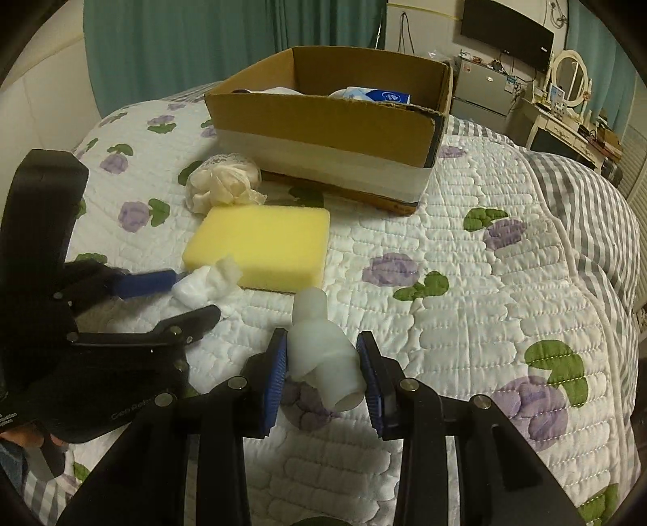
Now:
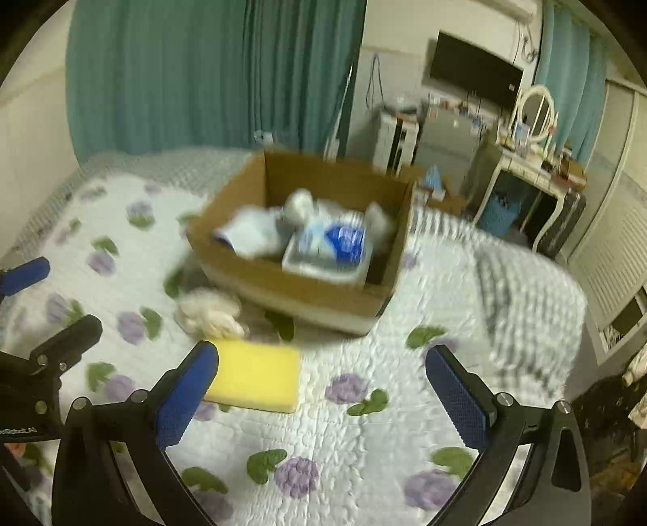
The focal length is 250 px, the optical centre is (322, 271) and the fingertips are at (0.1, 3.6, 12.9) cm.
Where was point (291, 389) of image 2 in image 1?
[313, 255]
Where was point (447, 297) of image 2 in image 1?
[503, 182]
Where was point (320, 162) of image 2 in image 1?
[352, 50]
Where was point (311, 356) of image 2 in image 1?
[345, 233]
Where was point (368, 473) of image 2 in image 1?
[430, 382]
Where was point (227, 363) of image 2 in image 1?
[232, 228]
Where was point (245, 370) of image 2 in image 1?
[255, 235]
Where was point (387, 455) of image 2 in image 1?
[458, 354]
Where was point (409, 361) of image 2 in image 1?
[470, 243]
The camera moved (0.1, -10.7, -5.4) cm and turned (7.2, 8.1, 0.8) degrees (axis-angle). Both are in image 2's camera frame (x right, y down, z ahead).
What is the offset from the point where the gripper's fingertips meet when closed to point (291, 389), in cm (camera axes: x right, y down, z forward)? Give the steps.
In image 1: (313, 255)
Lens distortion: too large to triangulate
Depth ≈ 22.5 cm
Right of the camera ≈ -3.1 cm
Down from the camera ≈ 11.6 cm
Offset = (right, down, depth) - fingertips = (-3.1, 11.6, 22.5) - (0.1, 3.6, 12.9) = (-3.2, 8.0, 9.6) cm
Between the fingers? no
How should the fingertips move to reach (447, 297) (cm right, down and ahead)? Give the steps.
In image 1: (503, 182)
Lens distortion: too large to triangulate
Depth ≈ 30.0 cm
Right of the camera ≈ 16.5 cm
Down from the camera ≈ 3.4 cm
Offset = (right, down, depth) - fingertips = (16.5, 3.4, 30.0) - (0.1, 3.6, 12.9) = (16.4, -0.2, 17.1) cm
Between the fingers? no
